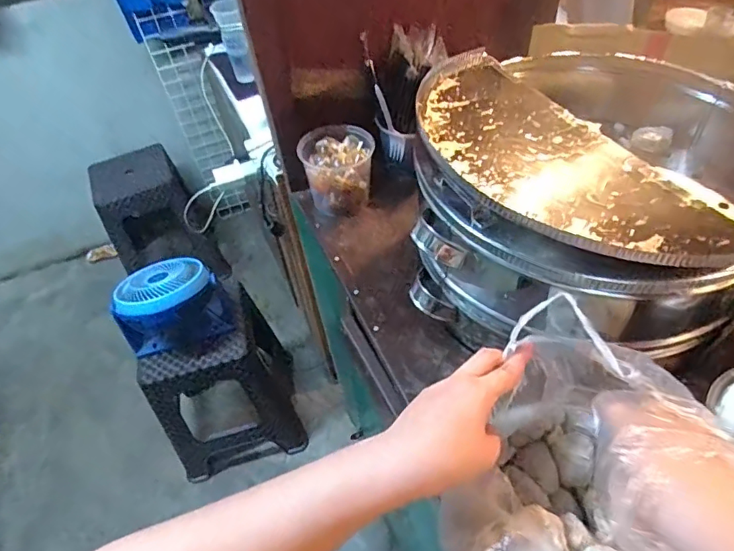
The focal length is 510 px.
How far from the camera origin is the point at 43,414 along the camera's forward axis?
5.366ft

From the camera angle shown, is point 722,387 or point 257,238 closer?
point 722,387

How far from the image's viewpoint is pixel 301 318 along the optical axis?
5.984 ft

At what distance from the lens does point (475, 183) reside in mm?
476

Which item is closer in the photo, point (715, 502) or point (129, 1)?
point (715, 502)

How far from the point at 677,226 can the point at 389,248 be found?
0.411 m

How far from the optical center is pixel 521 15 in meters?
0.827

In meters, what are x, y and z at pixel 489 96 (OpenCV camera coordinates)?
(0.145, -0.213, 0.608)

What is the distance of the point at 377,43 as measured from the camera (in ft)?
2.640

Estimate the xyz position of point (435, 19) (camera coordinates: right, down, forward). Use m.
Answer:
(0.107, -0.399, 0.798)

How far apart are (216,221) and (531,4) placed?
176.3 centimetres

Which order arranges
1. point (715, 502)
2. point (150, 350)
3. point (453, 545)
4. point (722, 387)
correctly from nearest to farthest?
point (715, 502) < point (453, 545) < point (722, 387) < point (150, 350)

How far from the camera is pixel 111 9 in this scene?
5.257 ft

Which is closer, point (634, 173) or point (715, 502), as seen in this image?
point (715, 502)

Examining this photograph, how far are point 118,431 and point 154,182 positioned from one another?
86.2cm

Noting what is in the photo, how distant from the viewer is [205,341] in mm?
1263

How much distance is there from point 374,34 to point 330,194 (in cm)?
25.8

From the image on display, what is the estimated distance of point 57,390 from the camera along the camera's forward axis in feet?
5.383

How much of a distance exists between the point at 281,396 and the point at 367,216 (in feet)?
2.718

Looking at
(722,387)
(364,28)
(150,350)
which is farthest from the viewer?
(150,350)

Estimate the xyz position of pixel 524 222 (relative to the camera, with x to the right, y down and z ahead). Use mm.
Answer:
(143, -48, 465)

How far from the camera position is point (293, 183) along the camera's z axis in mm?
873

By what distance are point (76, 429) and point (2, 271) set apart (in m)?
1.228
